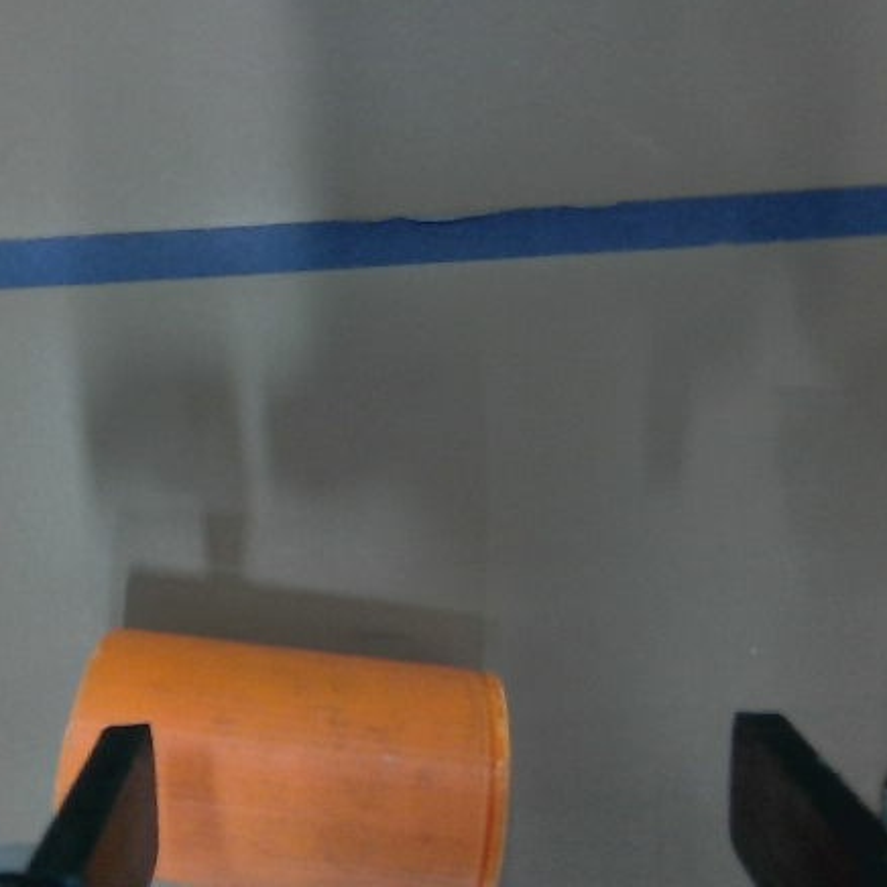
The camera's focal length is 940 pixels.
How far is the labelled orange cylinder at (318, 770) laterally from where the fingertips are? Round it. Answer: Something like 0.02 meters left.
